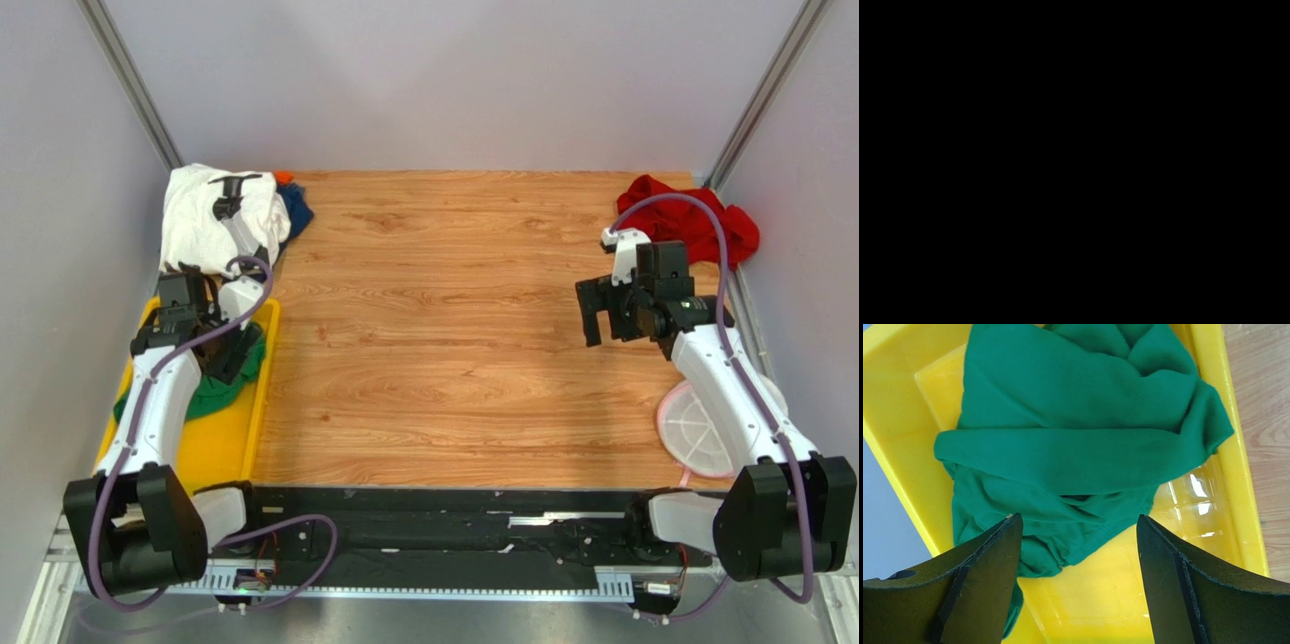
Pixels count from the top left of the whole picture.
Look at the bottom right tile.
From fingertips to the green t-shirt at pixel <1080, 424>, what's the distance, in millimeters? I'd put it at 56 mm.
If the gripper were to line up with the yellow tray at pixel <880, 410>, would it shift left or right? The yellow tray at pixel <880, 410>? left.
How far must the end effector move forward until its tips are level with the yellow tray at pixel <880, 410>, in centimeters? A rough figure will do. 10 cm forward.
